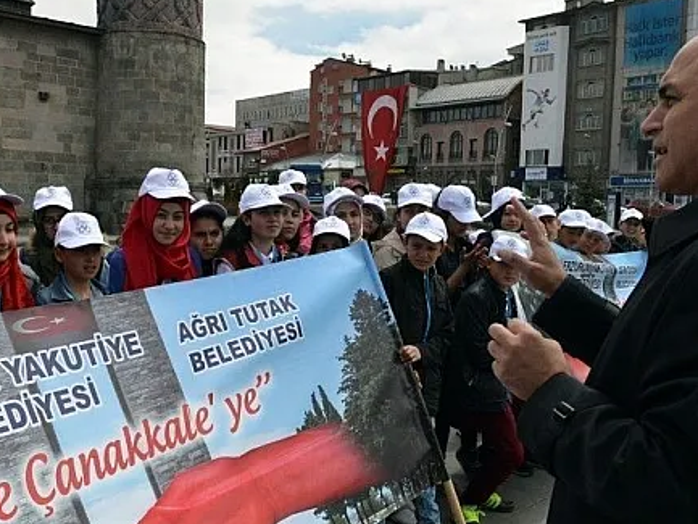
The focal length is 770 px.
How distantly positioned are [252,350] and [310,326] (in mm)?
336

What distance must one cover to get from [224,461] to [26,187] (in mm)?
18514

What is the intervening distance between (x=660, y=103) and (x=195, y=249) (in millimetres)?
3591

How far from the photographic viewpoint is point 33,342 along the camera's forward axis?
231 centimetres

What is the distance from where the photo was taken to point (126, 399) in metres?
2.45

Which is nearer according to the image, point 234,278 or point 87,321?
point 87,321

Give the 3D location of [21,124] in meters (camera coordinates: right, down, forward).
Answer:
(-8.14, -3.40, 19.20)

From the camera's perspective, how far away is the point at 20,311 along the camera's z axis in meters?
2.35

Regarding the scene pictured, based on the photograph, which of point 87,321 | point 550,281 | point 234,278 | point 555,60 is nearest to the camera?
point 550,281

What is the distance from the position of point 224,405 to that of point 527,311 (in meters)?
2.80

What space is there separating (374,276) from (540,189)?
61.6 m

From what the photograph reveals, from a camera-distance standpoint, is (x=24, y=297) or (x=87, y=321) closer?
(x=87, y=321)

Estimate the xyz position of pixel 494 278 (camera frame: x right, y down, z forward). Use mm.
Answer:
(855, 96, 4562)

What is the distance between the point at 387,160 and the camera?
12583 mm

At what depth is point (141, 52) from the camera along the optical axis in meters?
19.5

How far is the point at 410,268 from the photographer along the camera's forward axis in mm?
4410

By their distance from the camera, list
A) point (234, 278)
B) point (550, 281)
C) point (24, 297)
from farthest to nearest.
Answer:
point (24, 297)
point (234, 278)
point (550, 281)

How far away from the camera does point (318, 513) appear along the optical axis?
2.85 metres

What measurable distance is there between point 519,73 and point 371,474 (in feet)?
250

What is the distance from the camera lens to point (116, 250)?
4622mm

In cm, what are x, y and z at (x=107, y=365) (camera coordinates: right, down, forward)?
(-77, 33, 245)

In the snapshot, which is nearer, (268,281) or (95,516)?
(95,516)

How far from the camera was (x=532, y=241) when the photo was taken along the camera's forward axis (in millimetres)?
2059
